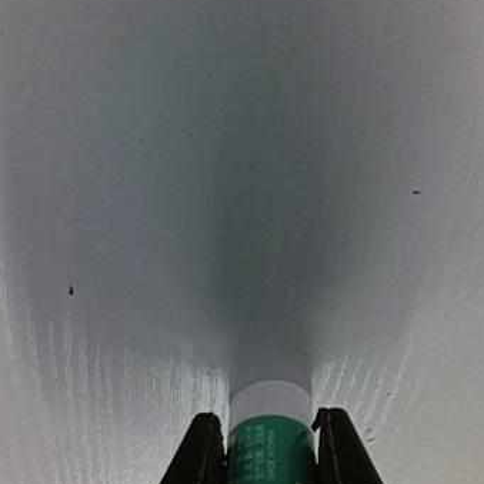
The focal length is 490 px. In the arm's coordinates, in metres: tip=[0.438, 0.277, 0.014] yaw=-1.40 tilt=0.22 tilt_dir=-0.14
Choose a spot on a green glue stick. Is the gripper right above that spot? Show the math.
Green glue stick: pixel (267, 460)
Spot straight below the gripper: (270, 435)
Gap right in the image ≈ -0.002 m
Gap up in the image ≈ 0.005 m (measured parallel to the ground, though from here the point appears below the landing spot)
Image right, in the arm's axes = (cos(yaw), sin(yaw)) = (cos(-1.40), sin(-1.40)) = (0.170, -0.985)
Image up, in the arm's axes = (-sin(yaw), cos(yaw)) = (0.985, 0.170)
Move = gap right * image right + gap up * image up = -0.002 * (0.170, -0.985) + 0.005 * (0.985, 0.170) = (0.005, 0.003) m
Goal = tip + move = (0.438, 0.277) + (0.005, 0.003) = (0.443, 0.280) m
Length of the move = sqrt(0.005^2 + 0.003^2) = 0.006 m
Lined up (within 0.02 m)? 0.006 < 0.02, so yes
